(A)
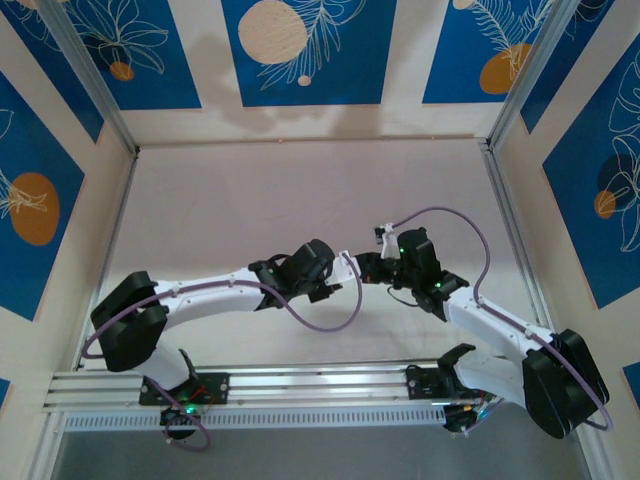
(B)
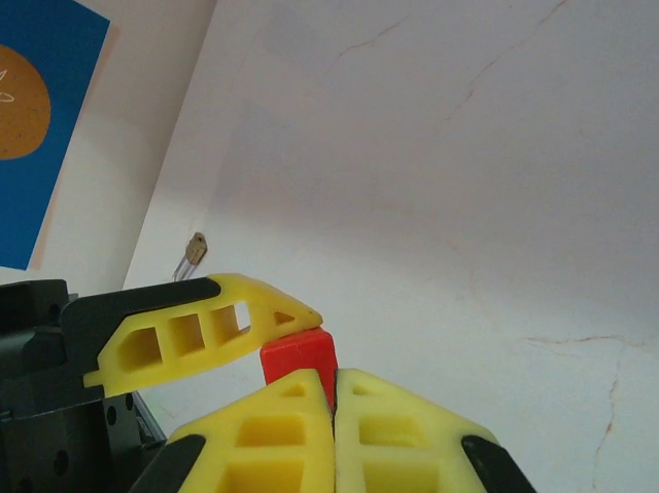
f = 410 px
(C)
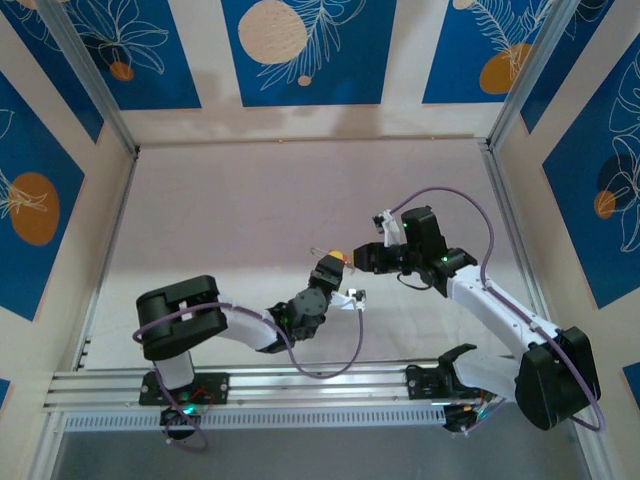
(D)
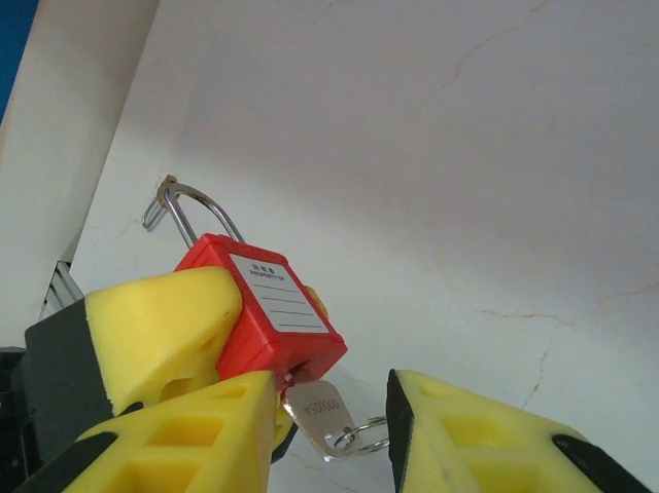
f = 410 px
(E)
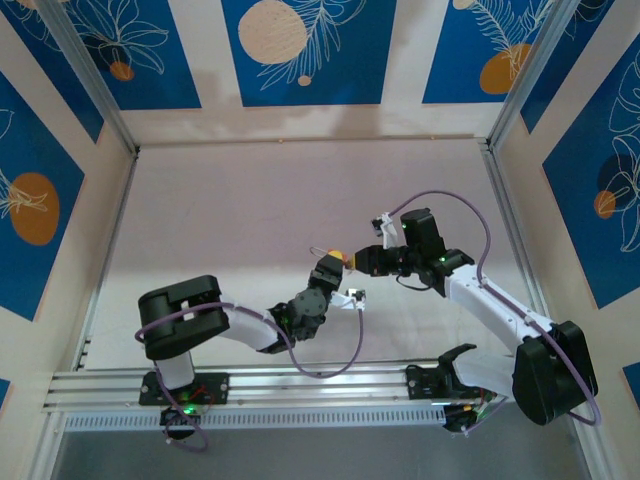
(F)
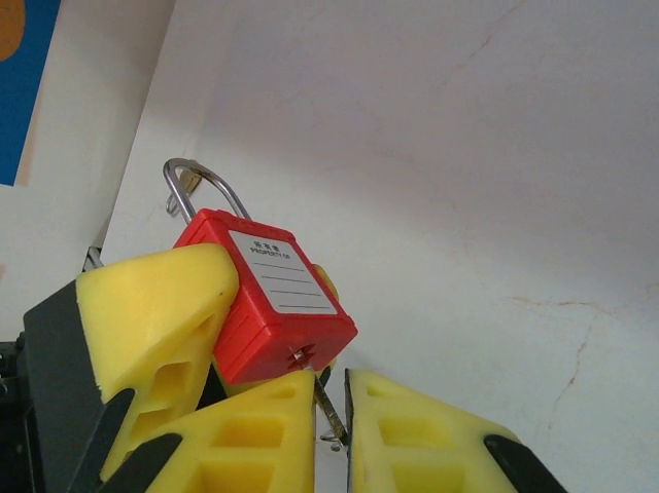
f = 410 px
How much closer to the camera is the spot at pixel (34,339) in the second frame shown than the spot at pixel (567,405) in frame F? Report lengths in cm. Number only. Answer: 8.2
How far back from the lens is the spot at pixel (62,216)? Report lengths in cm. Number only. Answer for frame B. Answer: 62.5
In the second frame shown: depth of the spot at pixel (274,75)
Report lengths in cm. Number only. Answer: 44.8
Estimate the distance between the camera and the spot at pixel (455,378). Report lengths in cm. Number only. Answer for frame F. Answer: 21.5
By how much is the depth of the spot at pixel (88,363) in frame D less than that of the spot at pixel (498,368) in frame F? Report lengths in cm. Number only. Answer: 10.2
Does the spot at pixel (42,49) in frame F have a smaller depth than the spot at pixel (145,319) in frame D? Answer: no
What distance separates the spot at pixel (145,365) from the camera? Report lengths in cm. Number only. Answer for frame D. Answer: 9.3
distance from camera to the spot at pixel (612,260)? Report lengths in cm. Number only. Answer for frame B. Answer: 17.0
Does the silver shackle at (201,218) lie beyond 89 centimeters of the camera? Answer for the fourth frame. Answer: no
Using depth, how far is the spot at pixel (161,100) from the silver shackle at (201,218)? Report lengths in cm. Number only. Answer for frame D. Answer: 22.7
